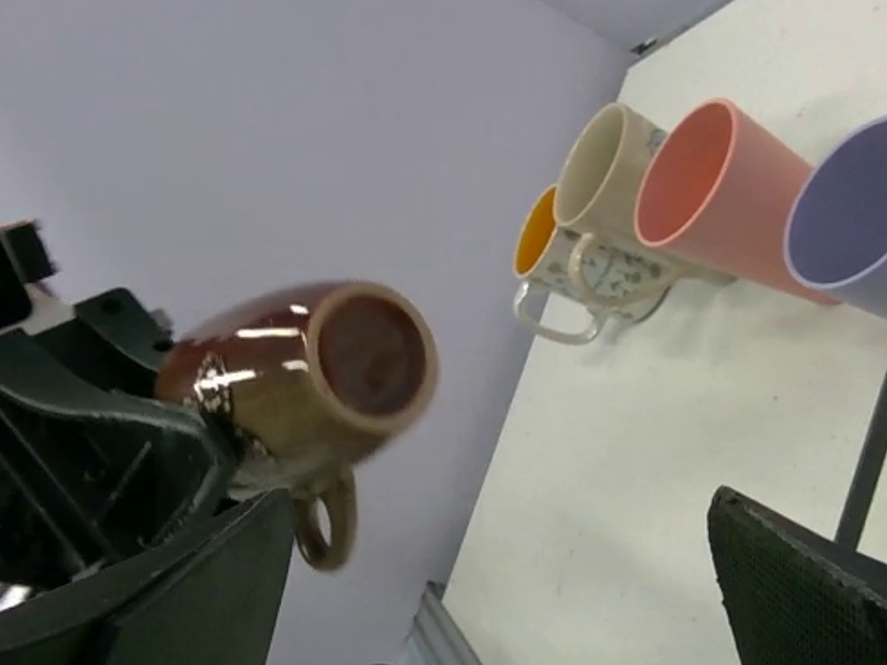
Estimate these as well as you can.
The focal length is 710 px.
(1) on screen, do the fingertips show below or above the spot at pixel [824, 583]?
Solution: above
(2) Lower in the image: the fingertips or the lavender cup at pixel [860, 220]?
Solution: the fingertips
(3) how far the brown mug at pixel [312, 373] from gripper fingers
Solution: 56 millimetres
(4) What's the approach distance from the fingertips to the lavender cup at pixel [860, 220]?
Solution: 195 millimetres
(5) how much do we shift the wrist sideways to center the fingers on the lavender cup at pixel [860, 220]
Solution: 170 millimetres right
